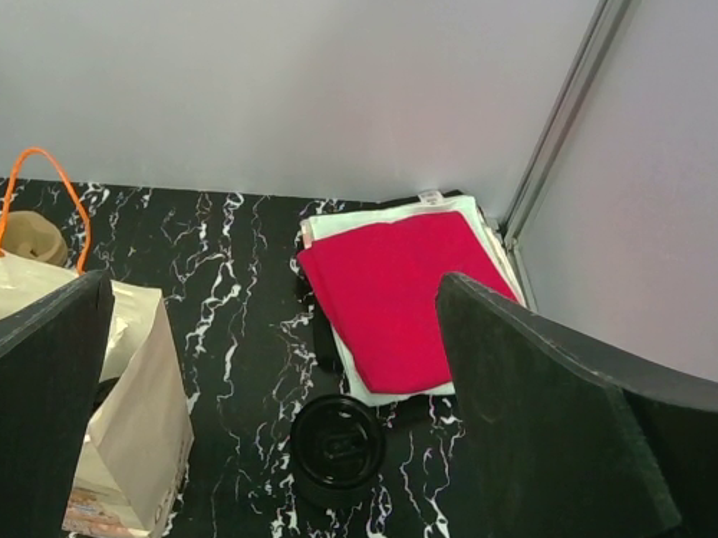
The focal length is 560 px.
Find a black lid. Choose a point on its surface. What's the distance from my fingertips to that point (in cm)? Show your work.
Where the fingertips would meet: at (273, 286), depth ≈ 14.9 cm
Black lid: at (336, 435), depth ≈ 54.2 cm
Ahead = object depth - fingertip depth = 54.2 - 14.9 = 39.3 cm
Right of the fingertips ≈ 5.7 cm
Down from the fingertips ≈ 19.6 cm
Distance = sqrt(ahead^2 + right^2 + down^2) = sqrt(39.3^2 + 5.7^2 + 19.6^2) = 44.3 cm
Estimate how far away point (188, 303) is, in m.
0.72
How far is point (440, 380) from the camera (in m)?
0.60
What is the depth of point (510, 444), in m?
0.10
